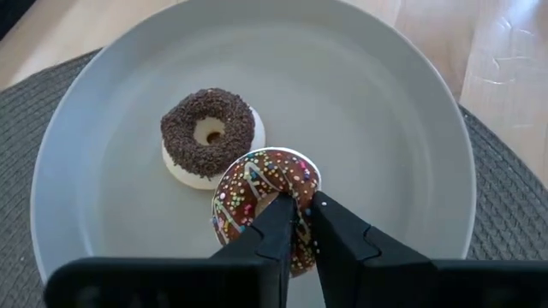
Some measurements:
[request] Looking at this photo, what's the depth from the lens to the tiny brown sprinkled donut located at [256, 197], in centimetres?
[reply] 10.6 centimetres
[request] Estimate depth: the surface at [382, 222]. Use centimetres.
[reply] 12.9 centimetres
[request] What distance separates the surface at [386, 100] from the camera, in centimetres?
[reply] 14.8 centimetres
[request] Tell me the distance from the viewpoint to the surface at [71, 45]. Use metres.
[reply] 0.184 metres
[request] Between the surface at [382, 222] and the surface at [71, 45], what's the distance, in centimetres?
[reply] 22.1 centimetres
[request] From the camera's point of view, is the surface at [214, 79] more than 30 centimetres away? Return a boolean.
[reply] False
